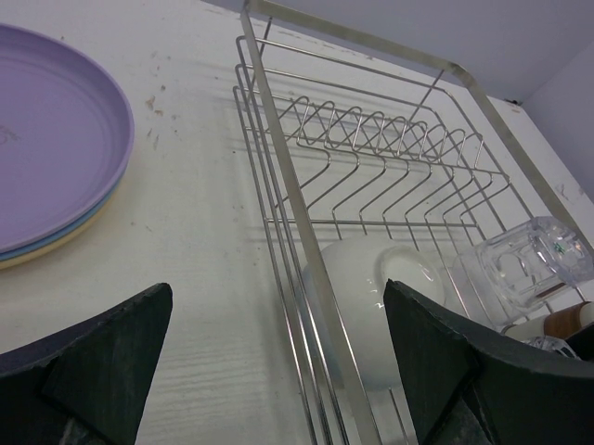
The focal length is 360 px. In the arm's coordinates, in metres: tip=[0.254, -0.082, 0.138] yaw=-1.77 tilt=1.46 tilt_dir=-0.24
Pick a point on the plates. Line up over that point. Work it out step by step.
Plates: pixel (46, 139)
Spot straight below the gripper: (213, 364)
Gap right in the image ≈ -0.147 m
Gap up in the image ≈ 0.136 m
Image right, in the arm's axes = (cos(yaw), sin(yaw)) = (cos(-1.77), sin(-1.77)) = (-0.198, -0.980)
Image up, in the arm's axes = (-sin(yaw), cos(yaw)) = (0.980, -0.198)
Move = gap right × image right + gap up × image up = -0.147 × (-0.198, -0.980) + 0.136 × (0.980, -0.198) = (0.162, 0.117) m
New position = tip + move = (0.254, -0.082) + (0.162, 0.117) = (0.416, 0.035) m
Distance to move = √(0.162² + 0.117²) = 0.200 m
Lined up already (within 0.02 m)? 0.200 ≥ 0.02, so no
